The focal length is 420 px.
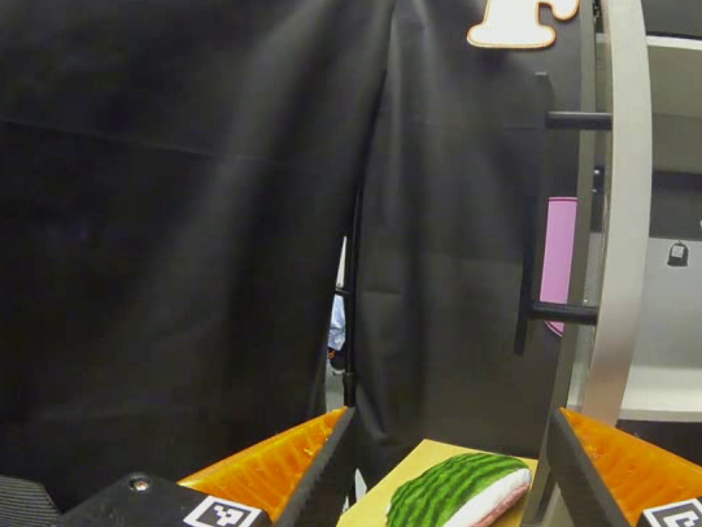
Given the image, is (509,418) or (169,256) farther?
(509,418)

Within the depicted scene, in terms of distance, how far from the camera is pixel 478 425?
0.759 m

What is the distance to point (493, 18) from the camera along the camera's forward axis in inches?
25.40

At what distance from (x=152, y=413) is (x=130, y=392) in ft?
0.147

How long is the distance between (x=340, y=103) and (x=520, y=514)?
823mm

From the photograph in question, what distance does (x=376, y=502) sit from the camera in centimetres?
60.0

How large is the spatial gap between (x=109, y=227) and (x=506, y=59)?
0.722 metres

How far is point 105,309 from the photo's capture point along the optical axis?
1.341ft

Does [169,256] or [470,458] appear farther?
[470,458]

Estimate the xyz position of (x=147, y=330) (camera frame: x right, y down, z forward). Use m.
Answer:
(-0.248, 0.092, 0.452)

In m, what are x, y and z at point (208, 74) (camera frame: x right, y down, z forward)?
(-0.199, -0.262, 0.463)

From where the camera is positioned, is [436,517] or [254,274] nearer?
[436,517]

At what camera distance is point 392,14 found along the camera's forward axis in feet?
2.470

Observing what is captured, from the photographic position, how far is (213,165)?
502 mm

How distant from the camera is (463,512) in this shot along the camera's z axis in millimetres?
440

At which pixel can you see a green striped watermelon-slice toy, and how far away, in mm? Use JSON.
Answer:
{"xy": [454, 502], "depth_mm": 458}

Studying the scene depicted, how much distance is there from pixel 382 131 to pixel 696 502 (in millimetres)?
771

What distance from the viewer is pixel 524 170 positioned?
2.182 feet
